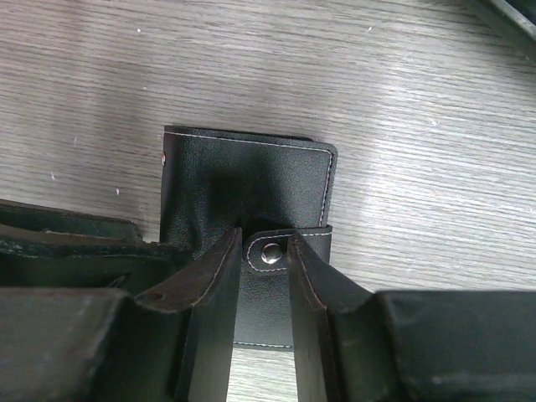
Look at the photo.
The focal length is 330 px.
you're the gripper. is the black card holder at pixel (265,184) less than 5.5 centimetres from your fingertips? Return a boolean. True
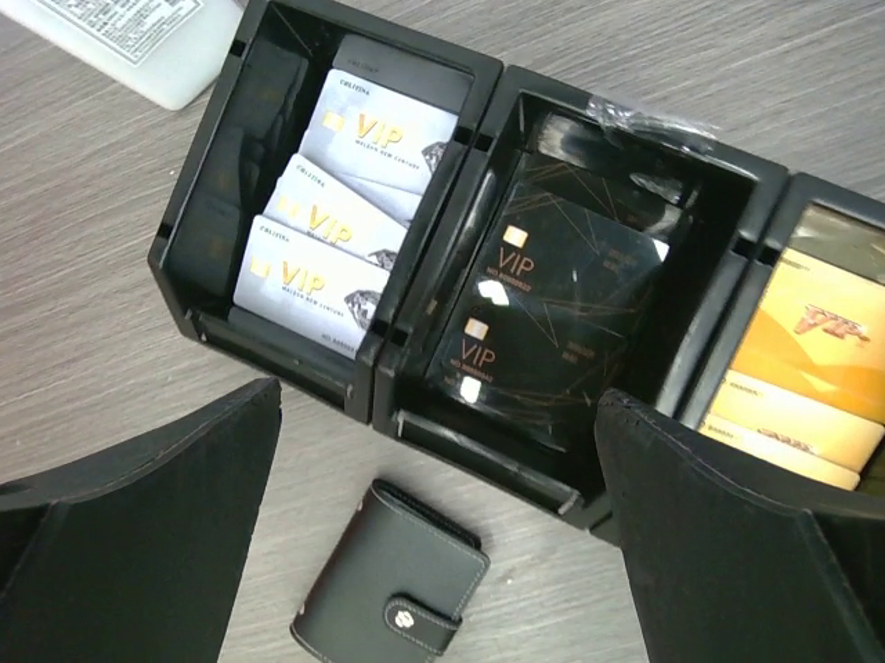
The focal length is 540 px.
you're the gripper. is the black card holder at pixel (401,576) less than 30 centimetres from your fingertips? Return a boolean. True
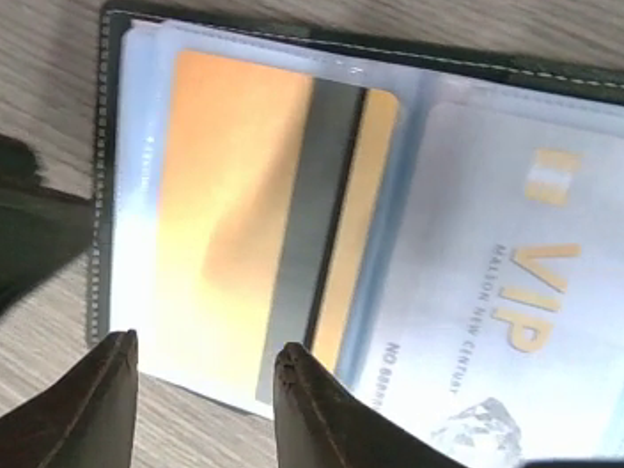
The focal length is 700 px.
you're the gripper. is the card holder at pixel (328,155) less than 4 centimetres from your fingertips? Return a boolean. False
